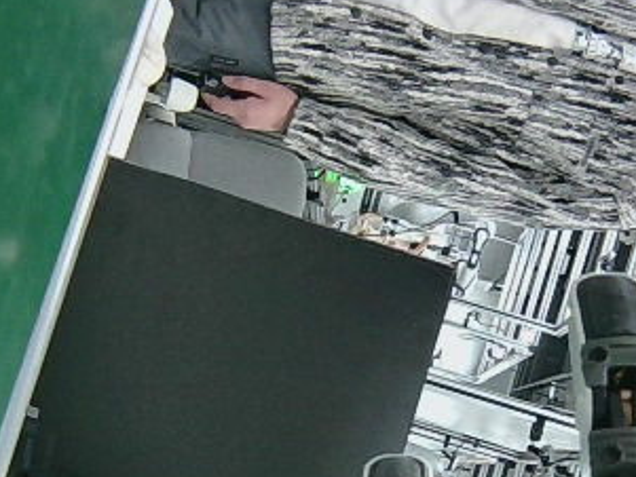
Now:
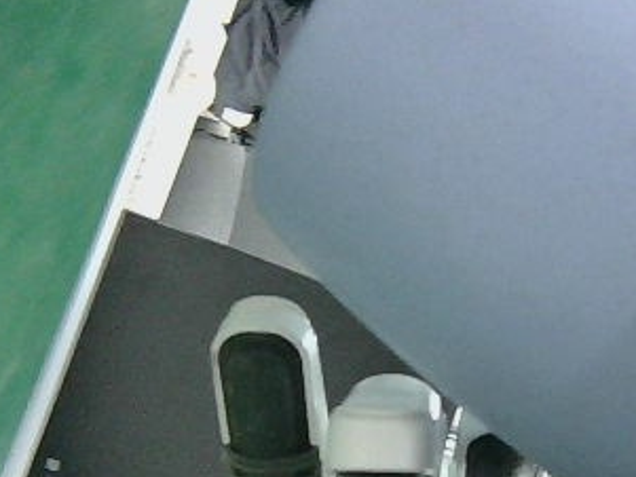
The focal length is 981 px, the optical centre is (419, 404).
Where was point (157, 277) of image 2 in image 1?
[139, 220]
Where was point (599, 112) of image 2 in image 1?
out of view
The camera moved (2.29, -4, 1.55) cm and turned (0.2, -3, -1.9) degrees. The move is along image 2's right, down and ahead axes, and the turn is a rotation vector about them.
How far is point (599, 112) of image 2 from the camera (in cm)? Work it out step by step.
Same point in image 1: out of view, so can't triangulate
Depth: about 11.4 cm
